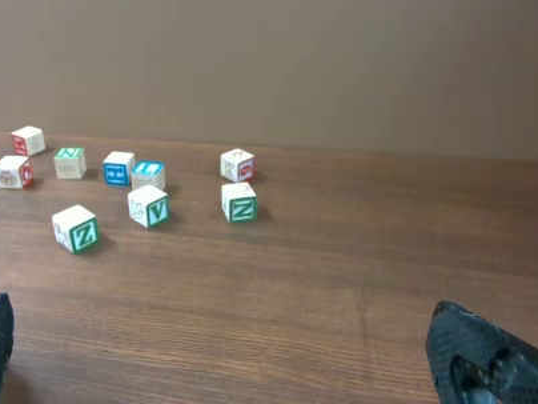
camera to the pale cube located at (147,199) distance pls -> 442 millimetres
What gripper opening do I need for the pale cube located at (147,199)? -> 41 millimetres
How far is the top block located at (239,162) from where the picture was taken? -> 524 millimetres
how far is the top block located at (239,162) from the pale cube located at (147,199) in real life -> 133 millimetres
